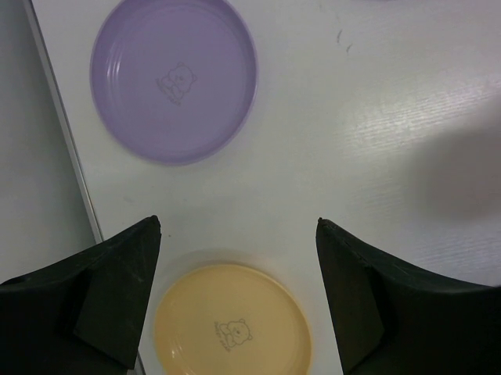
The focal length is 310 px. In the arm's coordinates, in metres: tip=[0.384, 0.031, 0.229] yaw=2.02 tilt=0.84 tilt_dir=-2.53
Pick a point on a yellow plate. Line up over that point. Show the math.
Yellow plate: at (227, 320)
Spot straight below the gripper: (279, 194)
Error right in the image ~ -0.069 m
Error up in the image ~ -0.161 m
Image right, in the arm's axes = (cos(yaw), sin(yaw)) = (cos(2.02), sin(2.02)) = (-0.434, 0.901)
Image up, in the arm's axes = (-sin(yaw), cos(yaw)) = (-0.901, -0.434)
Move = error right * image right + error up * image up = -0.069 * (-0.434, 0.901) + (-0.161) * (-0.901, -0.434) = (0.175, 0.008) m
New position = tip + move = (0.384, 0.031) + (0.175, 0.008) = (0.559, 0.039) m
Distance to move = sqrt(0.175**2 + 0.008**2) = 0.175 m
Lined up to begin with (within 0.02 m)? 0.175 >= 0.02, so no
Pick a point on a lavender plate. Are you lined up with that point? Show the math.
Lavender plate: at (174, 64)
Spot straight below the gripper: (279, 194)
Error right in the image ~ -0.121 m
Error up in the image ~ 0.155 m
Image right, in the arm's axes = (cos(yaw), sin(yaw)) = (cos(2.02), sin(2.02)) = (-0.434, 0.901)
Image up, in the arm's axes = (-sin(yaw), cos(yaw)) = (-0.901, -0.434)
Move = error right * image right + error up * image up = -0.121 * (-0.434, 0.901) + 0.155 * (-0.901, -0.434) = (-0.087, -0.176) m
New position = tip + move = (0.384, 0.031) + (-0.087, -0.176) = (0.297, -0.145) m
Distance to move = sqrt((-0.087)**2 + (-0.176)**2) = 0.196 m
Lined up (within 0.02 m)? 0.196 >= 0.02, so no
